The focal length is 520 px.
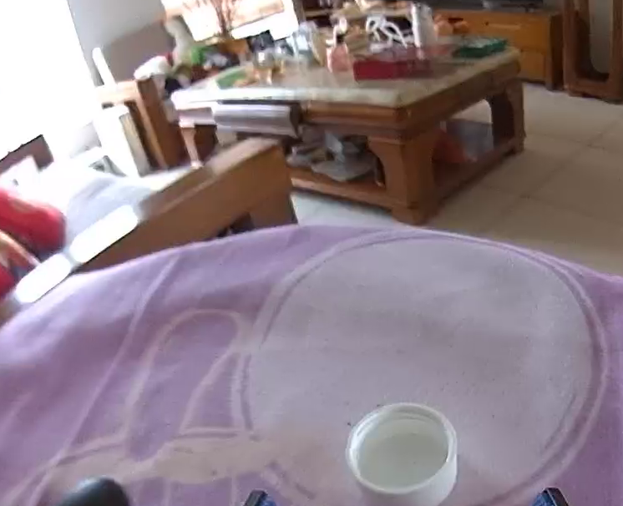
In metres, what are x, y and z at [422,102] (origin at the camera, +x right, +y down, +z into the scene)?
(0.329, -0.486, 1.567)

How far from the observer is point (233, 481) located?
0.18 m

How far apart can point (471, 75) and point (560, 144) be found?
0.70m

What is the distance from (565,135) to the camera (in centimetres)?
217.8

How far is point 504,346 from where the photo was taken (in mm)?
195

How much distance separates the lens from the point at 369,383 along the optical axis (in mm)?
200

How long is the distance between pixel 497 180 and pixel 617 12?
1562 mm

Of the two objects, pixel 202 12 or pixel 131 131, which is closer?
pixel 131 131

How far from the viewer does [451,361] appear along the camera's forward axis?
7.76 inches

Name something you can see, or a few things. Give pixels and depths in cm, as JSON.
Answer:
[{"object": "white cap", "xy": [402, 460], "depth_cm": 16.3}]

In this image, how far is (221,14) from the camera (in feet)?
11.85

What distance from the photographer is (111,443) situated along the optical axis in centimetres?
21.1

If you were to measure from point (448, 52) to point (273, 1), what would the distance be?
272.0 centimetres

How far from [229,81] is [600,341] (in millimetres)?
2377

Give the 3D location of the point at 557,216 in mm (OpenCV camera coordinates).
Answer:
(815, -153, 1617)

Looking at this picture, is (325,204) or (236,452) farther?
(325,204)

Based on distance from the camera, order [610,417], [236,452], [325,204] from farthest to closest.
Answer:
[325,204] → [236,452] → [610,417]

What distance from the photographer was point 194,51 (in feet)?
10.30
